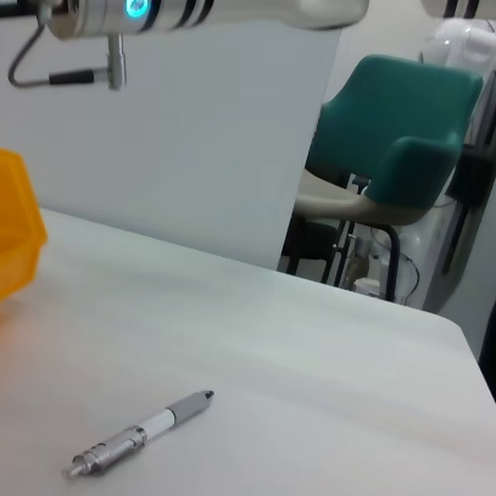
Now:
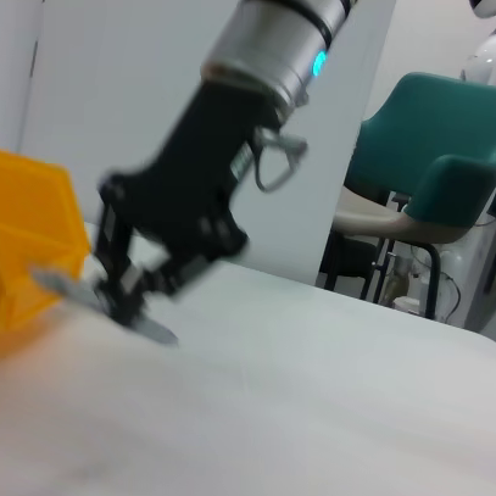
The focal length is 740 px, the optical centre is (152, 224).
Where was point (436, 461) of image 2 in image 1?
[400, 446]
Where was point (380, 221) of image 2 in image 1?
[341, 203]
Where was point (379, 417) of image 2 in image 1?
[343, 403]
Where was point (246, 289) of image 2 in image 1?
[209, 275]
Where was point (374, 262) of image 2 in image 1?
[335, 245]
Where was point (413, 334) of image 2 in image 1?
[375, 317]
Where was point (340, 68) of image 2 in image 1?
[300, 50]
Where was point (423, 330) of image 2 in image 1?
[385, 313]
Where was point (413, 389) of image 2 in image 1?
[376, 373]
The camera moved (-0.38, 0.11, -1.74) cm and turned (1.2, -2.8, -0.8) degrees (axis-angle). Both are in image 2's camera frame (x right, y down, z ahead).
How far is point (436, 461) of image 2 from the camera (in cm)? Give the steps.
In image 1: (400, 446)
Lens distortion: small
Corrected for the turn = (400, 446) rotated by (-1.2, 2.8, 0.8) degrees = (439, 471)
Parallax in y = 471 - 461 = 10 px
Pixels from centre = 471 - 224 = 247 px
Depth = (focal length * move down - pixels from centre * move ahead) / parallax = (740 * 0.11 - 247 * (-1.74)) / 10 = (81.4 - (-429.78)) / 10 = 511.18 / 10 = 51.1 cm
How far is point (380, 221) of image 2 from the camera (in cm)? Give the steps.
In image 1: (341, 203)
Lens distortion: small
Corrected for the turn = (341, 203) rotated by (-1.2, 2.8, 0.8) degrees = (380, 221)
Parallax in x = 380 - 380 = 0 px, too small to triangulate
Estimated depth ~ 142.1 cm
